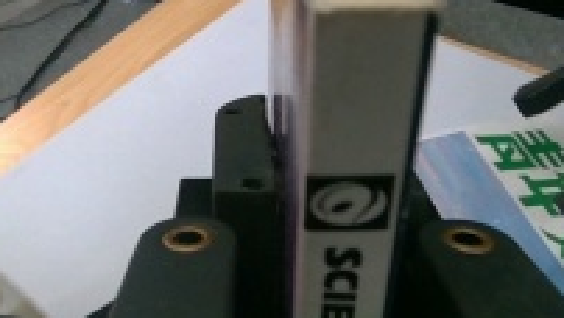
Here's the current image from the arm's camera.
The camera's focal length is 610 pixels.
> For the log: distance between the surface at (464, 269) and the surface at (9, 188)? Roughly is fine.
45 cm
> depth of the surface at (180, 65)
Roughly is fine.
55 cm
> How far off is the surface at (450, 54) from whoever took this picture? Roughly is fine.
55 cm
> The surface at (76, 73) — depth? Roughly is fine.
58 cm
> Which is farther away in this picture, the surface at (135, 168) or the surface at (420, 285)?
the surface at (135, 168)
> I'd like to know the distance between the surface at (420, 285) and the surface at (180, 65). Roughly is fine.
50 cm
